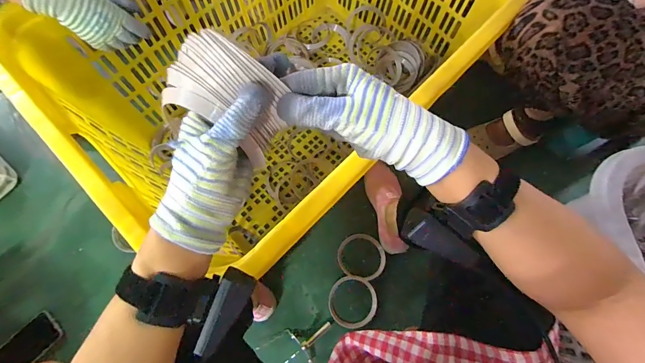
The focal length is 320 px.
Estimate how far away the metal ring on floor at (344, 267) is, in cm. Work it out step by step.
Opposite edges: (337, 257), (386, 257)
Physical span ≈ 11.8 cm
Span in the image = 386 − 337 = 49 px
Distance = focal length × physical span / span in the image = 320 × 11.8 / 49 = 77.1 cm
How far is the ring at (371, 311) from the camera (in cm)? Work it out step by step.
Opposite edges: (352, 275), (352, 329)
Physical span ≈ 12.6 cm
Span in the image = 329 − 275 = 54 px
Distance = focal length × physical span / span in the image = 320 × 12.6 / 54 = 74.7 cm
